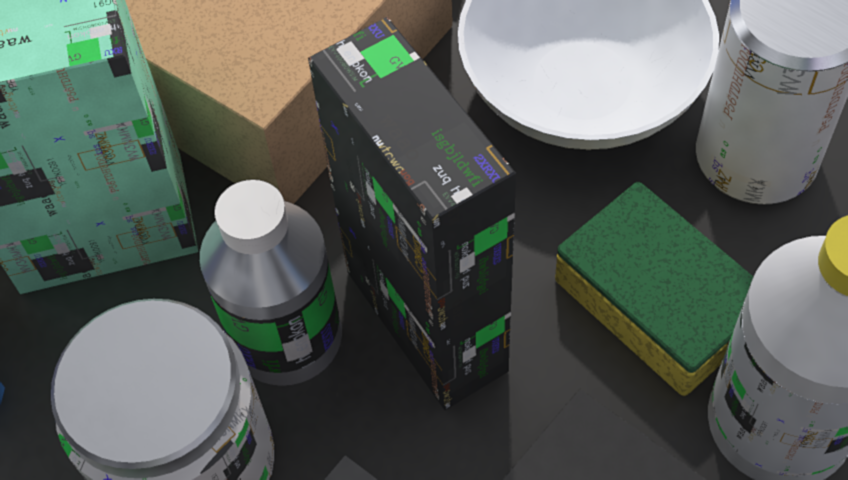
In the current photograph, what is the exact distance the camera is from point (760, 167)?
2.163 ft

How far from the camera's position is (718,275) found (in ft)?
2.080

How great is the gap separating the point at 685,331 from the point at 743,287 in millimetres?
38

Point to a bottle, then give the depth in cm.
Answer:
(271, 284), 57.3 cm

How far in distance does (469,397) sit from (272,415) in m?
0.098

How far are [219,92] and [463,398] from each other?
19.4 centimetres

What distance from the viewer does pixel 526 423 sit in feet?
2.080

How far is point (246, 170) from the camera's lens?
688 millimetres

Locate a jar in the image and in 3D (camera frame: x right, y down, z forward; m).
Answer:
(159,398), at (-0.110, 0.066, 0.541)

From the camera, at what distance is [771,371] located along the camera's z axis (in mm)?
531

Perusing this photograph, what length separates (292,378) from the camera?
25.35 inches

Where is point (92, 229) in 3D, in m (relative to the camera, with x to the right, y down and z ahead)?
(-0.165, -0.005, 0.649)

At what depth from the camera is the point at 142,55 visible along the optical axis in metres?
0.636

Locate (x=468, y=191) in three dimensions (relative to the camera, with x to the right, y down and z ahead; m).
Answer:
(0.017, -0.018, 0.490)

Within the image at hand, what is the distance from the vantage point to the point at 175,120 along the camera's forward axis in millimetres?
697

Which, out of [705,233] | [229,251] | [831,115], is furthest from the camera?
[705,233]

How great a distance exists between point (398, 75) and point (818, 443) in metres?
0.242

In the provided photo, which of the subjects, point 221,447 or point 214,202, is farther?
point 214,202

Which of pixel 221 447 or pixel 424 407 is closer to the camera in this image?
pixel 221 447
